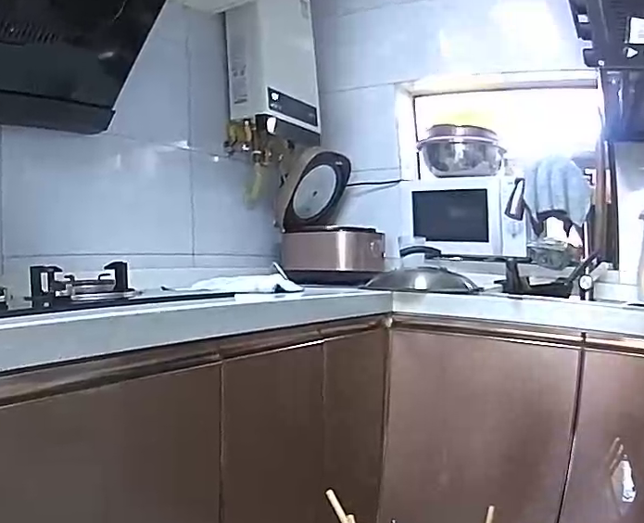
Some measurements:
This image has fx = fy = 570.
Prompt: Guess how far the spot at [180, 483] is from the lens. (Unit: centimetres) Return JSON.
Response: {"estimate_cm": 70.2}

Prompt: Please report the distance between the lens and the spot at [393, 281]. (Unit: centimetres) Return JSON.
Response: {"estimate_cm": 136.4}

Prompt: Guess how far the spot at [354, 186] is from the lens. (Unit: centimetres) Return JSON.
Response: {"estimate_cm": 196.9}

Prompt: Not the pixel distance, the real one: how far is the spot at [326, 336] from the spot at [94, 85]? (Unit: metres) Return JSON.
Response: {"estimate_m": 0.727}

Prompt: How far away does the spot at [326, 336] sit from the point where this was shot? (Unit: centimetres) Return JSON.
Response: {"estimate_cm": 104.7}

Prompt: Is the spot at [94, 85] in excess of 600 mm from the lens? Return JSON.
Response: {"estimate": true}

